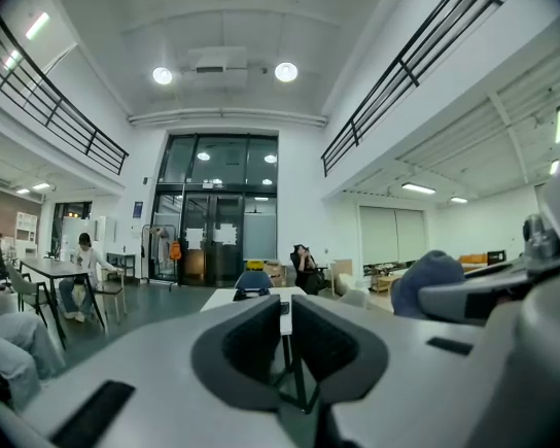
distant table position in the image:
<229, 298>
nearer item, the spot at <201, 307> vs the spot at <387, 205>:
spot at <201, 307>
